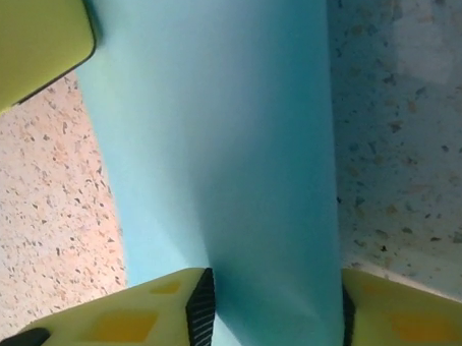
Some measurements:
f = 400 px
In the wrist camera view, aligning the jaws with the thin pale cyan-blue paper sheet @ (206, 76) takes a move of 1.6 cm left and 4.2 cm up.
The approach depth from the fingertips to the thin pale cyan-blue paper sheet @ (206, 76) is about 2.7 cm.
